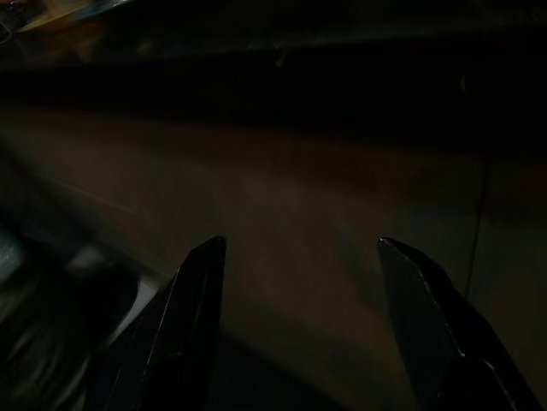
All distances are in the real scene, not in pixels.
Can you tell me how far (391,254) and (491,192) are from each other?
11.4 centimetres

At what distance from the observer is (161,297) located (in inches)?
3.13

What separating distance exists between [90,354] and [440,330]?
1013 millimetres

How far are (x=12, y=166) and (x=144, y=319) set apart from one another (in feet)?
3.571

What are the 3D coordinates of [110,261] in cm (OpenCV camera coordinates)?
(-45.2, 17.1, 94.0)

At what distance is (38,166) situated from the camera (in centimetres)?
85.3

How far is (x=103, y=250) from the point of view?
35.90 inches

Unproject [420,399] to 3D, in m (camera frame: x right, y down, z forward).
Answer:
(0.034, 0.047, 0.081)

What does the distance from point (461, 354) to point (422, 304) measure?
0.017 meters

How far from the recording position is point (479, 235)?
0.203 meters

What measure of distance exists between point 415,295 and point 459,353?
0.83 inches

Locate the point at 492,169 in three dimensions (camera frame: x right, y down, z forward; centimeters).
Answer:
(11.0, -1.5, 17.4)

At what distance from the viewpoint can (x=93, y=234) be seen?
0.883 m

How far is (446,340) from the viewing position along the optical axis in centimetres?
7.1

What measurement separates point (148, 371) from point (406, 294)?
2.59 inches

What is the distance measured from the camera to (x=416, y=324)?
8.6cm

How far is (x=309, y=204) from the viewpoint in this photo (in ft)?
0.954

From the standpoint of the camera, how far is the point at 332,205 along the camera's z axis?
0.273 meters
